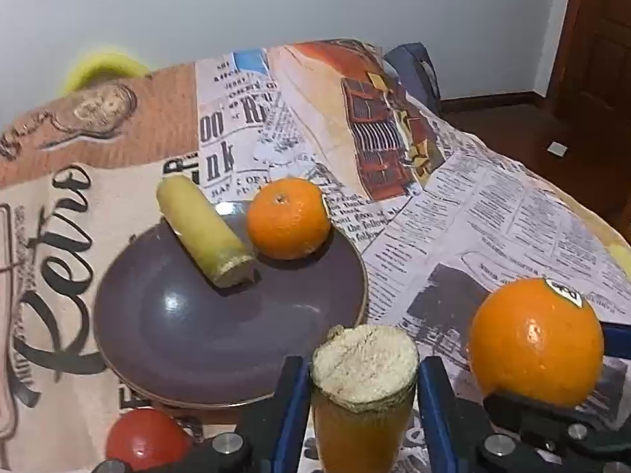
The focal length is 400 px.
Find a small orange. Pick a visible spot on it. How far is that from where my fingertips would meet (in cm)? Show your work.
Where the fingertips would meet: at (367, 371), depth ≈ 13.1 cm
Small orange: at (288, 223), depth ≈ 27.3 cm
Forward = object depth - fingertip depth = 27.3 - 13.1 = 14.2 cm
Right of the fingertips ≈ -5.5 cm
Down from the fingertips ≈ -6.6 cm
Total distance = sqrt(forward^2 + right^2 + down^2) = sqrt(14.2^2 + (-5.5)^2 + (-6.6)^2) = 16.6 cm
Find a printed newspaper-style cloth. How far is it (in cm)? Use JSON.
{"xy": [72, 184], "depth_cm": 32.9}
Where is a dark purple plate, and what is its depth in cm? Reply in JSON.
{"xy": [188, 343], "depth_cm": 23.8}
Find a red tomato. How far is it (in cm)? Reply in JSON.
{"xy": [144, 439], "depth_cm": 15.9}
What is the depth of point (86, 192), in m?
0.34
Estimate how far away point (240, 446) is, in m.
0.08
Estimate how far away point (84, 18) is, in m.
0.79
